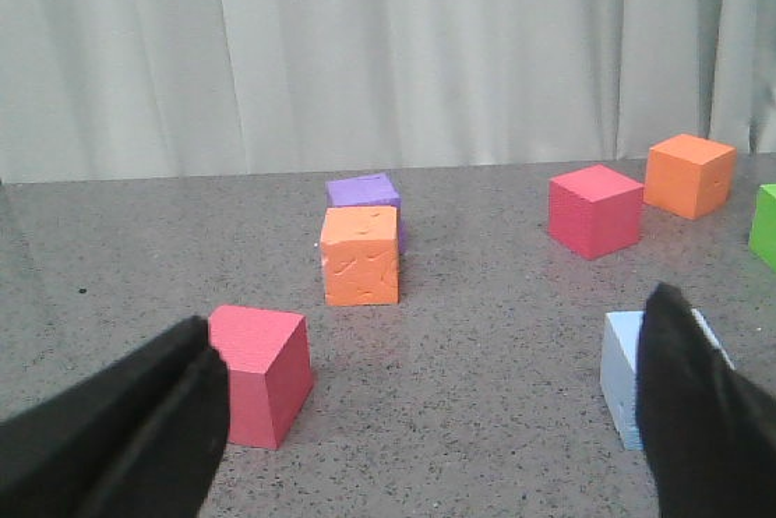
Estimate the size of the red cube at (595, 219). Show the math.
True size ≈ 8.9 cm
Edges: (595, 166), (595, 257)
Size in the image = 257 − 166 = 91 px
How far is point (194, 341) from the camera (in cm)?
9.4
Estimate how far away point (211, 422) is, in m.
0.098
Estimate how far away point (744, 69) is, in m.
0.781
